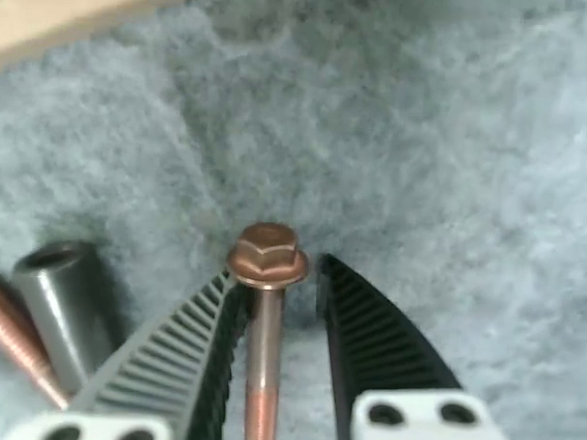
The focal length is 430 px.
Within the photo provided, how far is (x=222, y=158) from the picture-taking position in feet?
0.36

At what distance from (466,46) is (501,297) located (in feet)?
0.23

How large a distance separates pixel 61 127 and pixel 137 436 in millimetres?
76

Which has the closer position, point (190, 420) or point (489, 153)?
point (190, 420)

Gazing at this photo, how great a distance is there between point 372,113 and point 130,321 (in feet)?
0.29

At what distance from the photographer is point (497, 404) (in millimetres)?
141

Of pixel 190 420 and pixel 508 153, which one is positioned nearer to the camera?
pixel 190 420

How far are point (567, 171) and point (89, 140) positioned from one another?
0.398 feet

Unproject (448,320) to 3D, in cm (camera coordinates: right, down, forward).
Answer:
(4.6, 3.0, 13.0)

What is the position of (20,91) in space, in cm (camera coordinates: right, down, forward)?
(-6.5, -3.1, 10.5)

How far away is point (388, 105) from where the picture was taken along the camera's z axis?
107 mm

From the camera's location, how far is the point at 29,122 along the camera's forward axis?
107 millimetres

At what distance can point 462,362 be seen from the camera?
0.444 ft

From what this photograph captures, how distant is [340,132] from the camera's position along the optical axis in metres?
0.11

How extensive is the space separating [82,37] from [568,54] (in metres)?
0.11

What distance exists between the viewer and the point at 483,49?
0.336 feet

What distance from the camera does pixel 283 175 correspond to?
0.370ft

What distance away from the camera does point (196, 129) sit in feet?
0.35

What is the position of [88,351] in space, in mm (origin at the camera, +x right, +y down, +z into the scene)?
(-56, 36, 119)

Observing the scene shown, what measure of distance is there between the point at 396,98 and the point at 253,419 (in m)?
0.10

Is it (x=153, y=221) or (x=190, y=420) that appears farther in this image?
(x=153, y=221)
